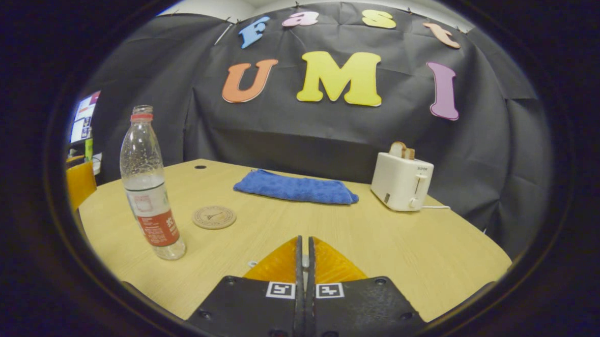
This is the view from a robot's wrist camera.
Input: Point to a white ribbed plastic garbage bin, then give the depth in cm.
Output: White ribbed plastic garbage bin not found
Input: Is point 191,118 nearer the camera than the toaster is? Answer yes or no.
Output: No
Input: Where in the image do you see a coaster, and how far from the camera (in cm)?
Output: 214,217, 28 cm
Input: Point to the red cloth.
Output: No red cloth in view
